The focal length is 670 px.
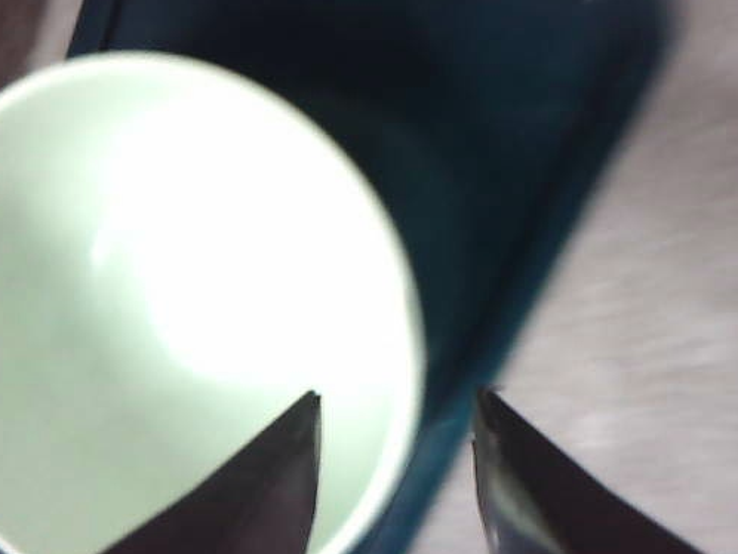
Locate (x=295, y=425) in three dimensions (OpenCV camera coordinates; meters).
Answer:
(-0.012, 0.024, 0.110)

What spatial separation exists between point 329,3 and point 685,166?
11.1cm

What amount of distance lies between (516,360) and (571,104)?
0.08m

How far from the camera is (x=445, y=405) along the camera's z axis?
0.676 feet

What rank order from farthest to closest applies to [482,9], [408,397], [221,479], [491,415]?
[482,9]
[408,397]
[491,415]
[221,479]

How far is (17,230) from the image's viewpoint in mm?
180

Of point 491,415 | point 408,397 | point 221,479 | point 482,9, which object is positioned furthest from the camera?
point 482,9

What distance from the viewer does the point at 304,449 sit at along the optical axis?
0.10 metres

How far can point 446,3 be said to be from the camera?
18.4 cm

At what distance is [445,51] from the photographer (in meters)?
0.19

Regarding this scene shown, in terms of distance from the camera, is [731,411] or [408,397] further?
[731,411]

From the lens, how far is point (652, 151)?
0.604 ft

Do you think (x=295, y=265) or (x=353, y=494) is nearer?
(x=353, y=494)

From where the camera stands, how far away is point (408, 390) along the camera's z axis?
0.488 feet

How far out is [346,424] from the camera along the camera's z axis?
19.2 centimetres

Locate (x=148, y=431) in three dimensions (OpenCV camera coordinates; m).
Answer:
(-0.069, 0.048, 0.216)

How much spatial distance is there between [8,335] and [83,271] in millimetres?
26

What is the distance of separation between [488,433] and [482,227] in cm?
9.8

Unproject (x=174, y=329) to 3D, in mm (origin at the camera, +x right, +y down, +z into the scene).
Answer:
(-61, 16, 214)

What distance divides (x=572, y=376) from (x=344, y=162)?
10.2 centimetres

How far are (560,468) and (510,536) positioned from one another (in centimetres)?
1.3

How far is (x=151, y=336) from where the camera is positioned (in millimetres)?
214
